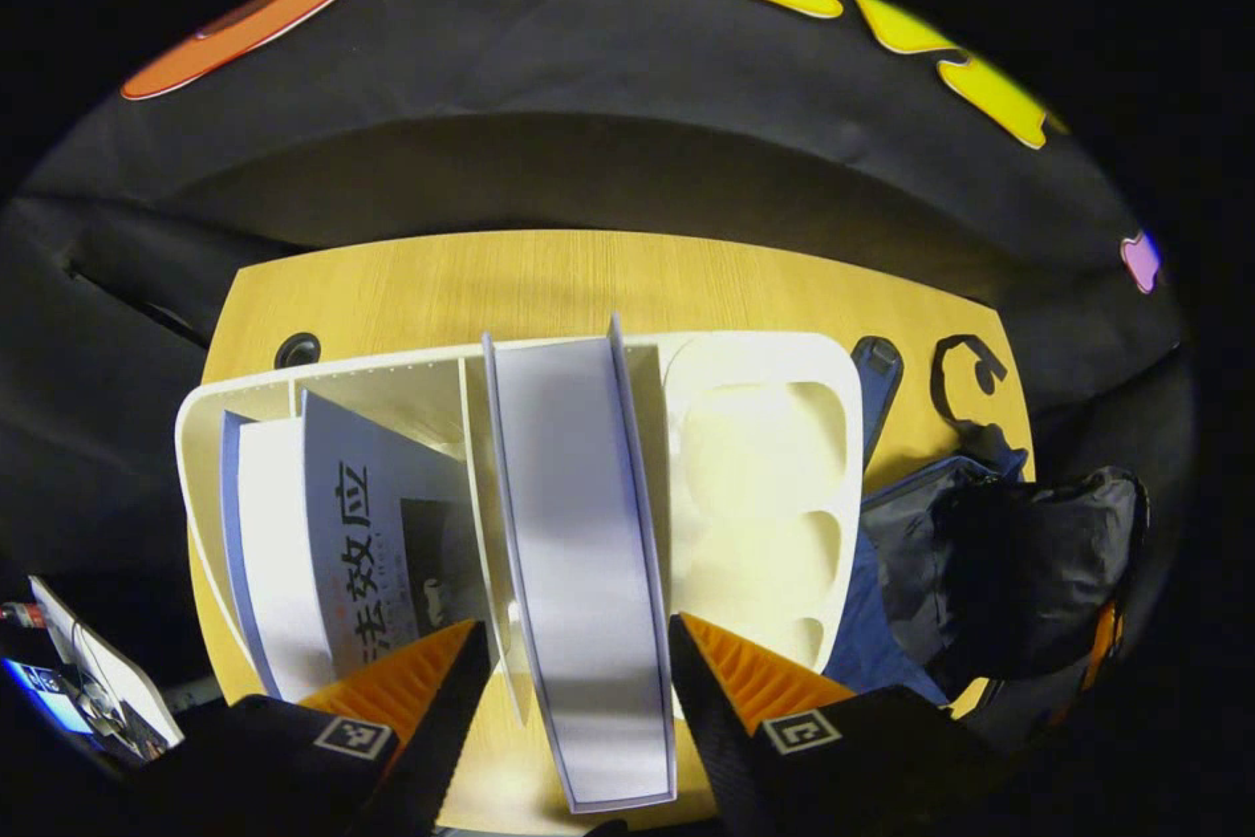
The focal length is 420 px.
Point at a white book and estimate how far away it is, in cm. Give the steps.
Position in the image: (564, 427)
Edges: (512, 577), (655, 557)
Apparent size = √((655 - 512)² + (577 - 557)²) = 144 px
Actual size ≈ 4.2 cm
Depth = focal length · actual size / apparent size = 420 · 4.2 / 144 = 12.2 cm
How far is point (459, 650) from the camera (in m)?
0.114
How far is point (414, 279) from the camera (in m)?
0.344
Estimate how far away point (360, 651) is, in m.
0.096
